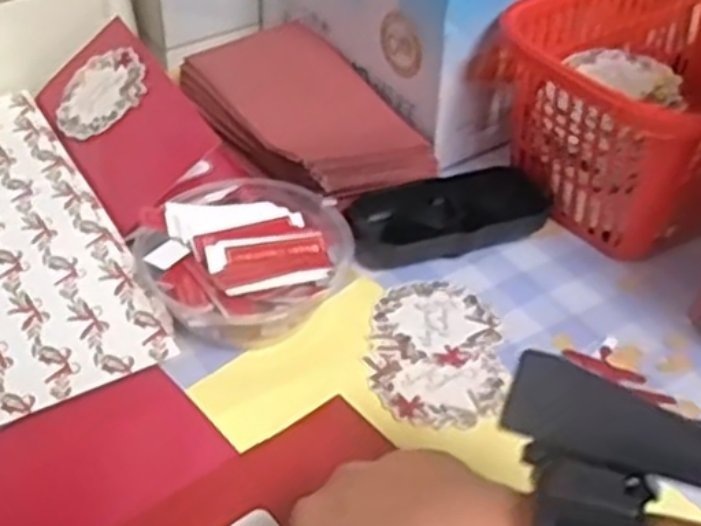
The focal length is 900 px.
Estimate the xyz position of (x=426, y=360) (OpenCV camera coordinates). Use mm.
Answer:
(38, 52, 480)

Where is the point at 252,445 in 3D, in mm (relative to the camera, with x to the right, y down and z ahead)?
(-49, 90, 436)

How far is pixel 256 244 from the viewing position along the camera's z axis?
492 millimetres

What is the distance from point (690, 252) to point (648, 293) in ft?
0.109

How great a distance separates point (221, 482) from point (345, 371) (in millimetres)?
93

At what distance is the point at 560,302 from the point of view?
1.718ft

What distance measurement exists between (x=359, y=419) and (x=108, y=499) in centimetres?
12.8

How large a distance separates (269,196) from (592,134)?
185 mm

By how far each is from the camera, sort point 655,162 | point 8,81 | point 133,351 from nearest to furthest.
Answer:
point 133,351
point 655,162
point 8,81

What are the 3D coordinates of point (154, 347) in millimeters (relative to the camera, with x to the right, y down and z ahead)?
(-102, 44, 454)

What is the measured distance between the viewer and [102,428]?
0.424 m

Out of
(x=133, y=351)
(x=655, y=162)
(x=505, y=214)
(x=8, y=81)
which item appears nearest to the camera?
(x=133, y=351)

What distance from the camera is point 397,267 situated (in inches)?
21.00

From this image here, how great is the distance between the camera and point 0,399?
1.387ft

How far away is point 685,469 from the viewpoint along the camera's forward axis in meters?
0.299

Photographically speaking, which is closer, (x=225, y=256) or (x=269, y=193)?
(x=225, y=256)

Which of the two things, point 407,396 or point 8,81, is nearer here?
point 407,396

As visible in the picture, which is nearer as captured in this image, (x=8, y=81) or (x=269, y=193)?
(x=269, y=193)

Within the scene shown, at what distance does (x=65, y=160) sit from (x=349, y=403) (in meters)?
0.259

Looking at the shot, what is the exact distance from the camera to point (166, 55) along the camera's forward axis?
0.718 metres

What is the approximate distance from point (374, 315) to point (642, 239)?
0.159m

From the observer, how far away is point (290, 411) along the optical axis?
17.78 inches

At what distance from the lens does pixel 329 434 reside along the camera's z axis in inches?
17.40
